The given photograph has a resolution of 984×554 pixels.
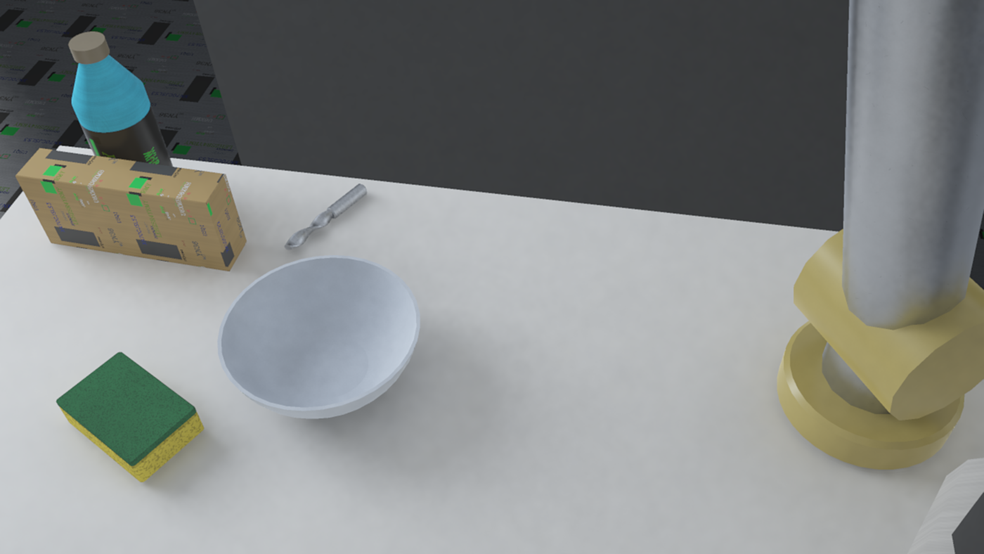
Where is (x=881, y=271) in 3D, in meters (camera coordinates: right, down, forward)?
(0.240, -0.004, 0.567)

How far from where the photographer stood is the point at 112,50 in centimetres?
273.8

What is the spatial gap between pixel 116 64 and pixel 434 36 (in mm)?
495

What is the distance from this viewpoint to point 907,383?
1.987ft

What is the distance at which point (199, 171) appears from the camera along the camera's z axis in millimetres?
816

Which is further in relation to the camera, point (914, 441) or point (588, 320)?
point (588, 320)

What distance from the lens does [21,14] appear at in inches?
113.86

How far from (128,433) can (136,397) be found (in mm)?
33

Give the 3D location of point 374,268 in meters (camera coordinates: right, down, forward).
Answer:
(-0.098, -0.007, 0.775)

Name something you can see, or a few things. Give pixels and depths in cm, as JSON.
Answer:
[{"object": "bottle", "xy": [114, 105], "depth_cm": 80.8}, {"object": "box", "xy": [134, 208], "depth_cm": 81.4}]

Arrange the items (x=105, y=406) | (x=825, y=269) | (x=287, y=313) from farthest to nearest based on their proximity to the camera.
(x=287, y=313) > (x=105, y=406) > (x=825, y=269)

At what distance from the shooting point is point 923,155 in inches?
18.76

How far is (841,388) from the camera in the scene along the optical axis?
0.688 metres

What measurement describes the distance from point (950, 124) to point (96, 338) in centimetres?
67.7

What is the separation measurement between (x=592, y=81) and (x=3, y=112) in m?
1.994

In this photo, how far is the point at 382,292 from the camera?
0.780 m

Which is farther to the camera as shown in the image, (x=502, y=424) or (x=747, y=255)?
(x=747, y=255)

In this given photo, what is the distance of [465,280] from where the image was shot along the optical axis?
2.735 ft
